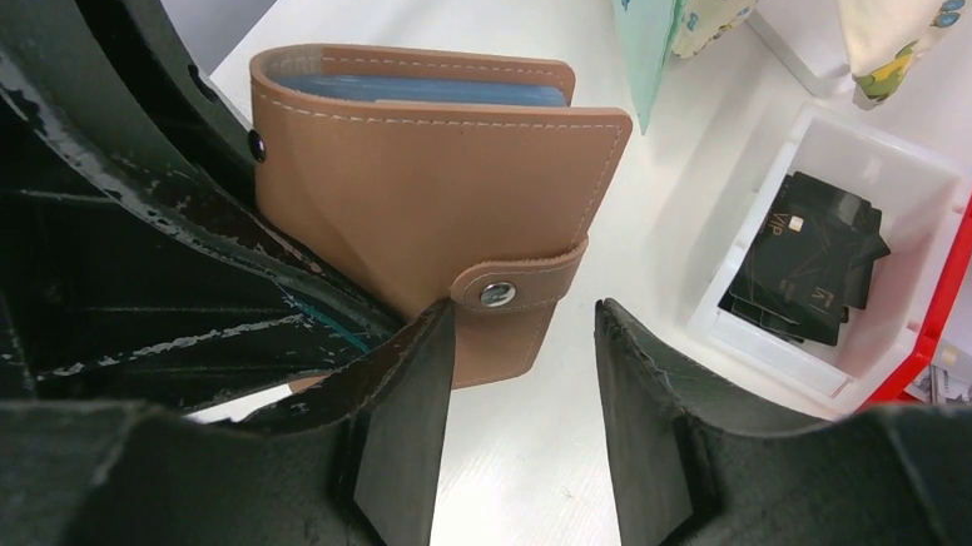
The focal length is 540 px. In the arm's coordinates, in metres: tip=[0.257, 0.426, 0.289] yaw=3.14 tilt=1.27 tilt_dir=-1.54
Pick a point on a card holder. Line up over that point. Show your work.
Card holder: at (436, 195)
Going straight down, the gripper lands at: (522, 308)
Offset right in the picture ≈ -0.014 m
Offset up in the picture ≈ 0.014 m
Picture right, in the arm's axes = (cos(yaw), sin(yaw)) = (cos(3.14), sin(3.14)) = (-1.000, 0.002)
Picture up, in the arm's axes = (-sin(yaw), cos(yaw)) = (-0.002, -1.000)
Move = offset right · picture right + offset up · picture up = -0.014 · (-1.000, 0.002) + 0.014 · (-0.002, -1.000) = (0.014, -0.014) m
Target = tip + move = (0.257, 0.426) + (0.014, -0.014) = (0.271, 0.412) m
Length of the move = √(0.014² + (-0.014)²) = 0.01980 m
Lined up to begin with (within 0.02 m)? 0.01980 < 0.02, so yes
